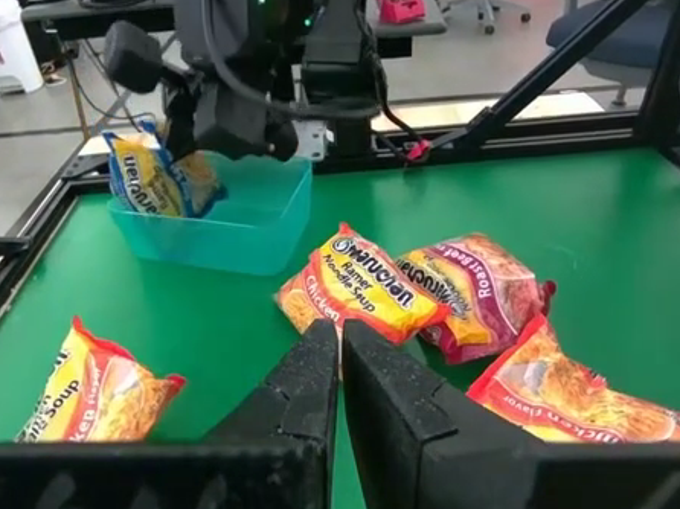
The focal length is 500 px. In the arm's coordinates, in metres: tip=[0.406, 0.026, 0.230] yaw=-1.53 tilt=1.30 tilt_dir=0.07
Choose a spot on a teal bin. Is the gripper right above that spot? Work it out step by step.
Teal bin: at (238, 236)
Going straight down, the gripper lands: below the image
Gap right in the image ≈ -0.081 m
Gap up in the image ≈ 0.299 m
Image right, in the arm's axes = (cos(yaw), sin(yaw)) = (cos(-1.53), sin(-1.53)) = (0.041, -0.999)
Image up, in the arm's axes = (-sin(yaw), cos(yaw)) = (0.999, 0.041)
Move = gap right × image right + gap up × image up = -0.081 × (0.041, -0.999) + 0.299 × (0.999, 0.041) = (0.295, 0.093) m
Goal = tip + move = (0.406, 0.026) + (0.295, 0.093) = (0.701, 0.119) m
Distance to move = √(0.295² + 0.093²) = 0.309 m
Lined up (within 0.02 m)? 0.309 ≥ 0.02, so no
